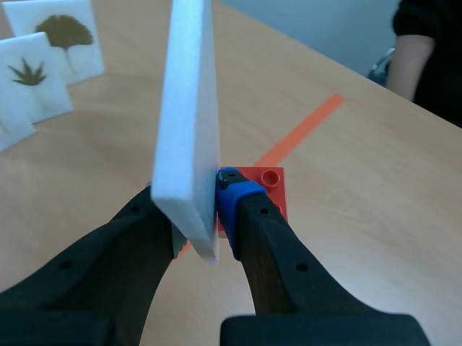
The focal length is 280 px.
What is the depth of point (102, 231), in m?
0.075
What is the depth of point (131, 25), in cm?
48.7
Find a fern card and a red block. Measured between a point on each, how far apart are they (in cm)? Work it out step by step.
Fern card: at (29, 73), depth ≈ 28.2 cm
Red block: at (270, 176), depth ≈ 13.1 cm
Gap across the image ≈ 24.6 cm
Depth gap = 28.2 - 13.1 = 15.1 cm
Total distance = √(gap across the image² + depth gap²) = √(24.6² + 15.1²) = 28.9 cm
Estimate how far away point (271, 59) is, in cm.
49.7
